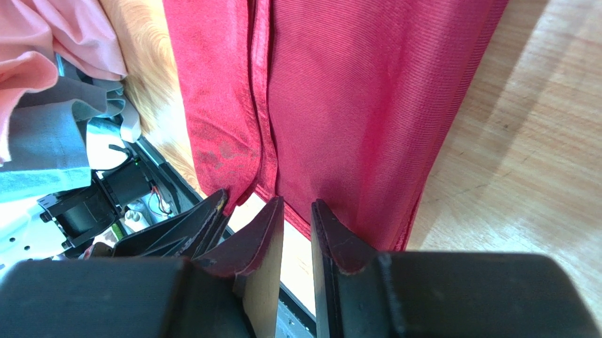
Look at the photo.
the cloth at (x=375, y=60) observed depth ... 9.8 cm
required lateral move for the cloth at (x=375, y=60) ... right
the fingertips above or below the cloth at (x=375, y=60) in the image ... below
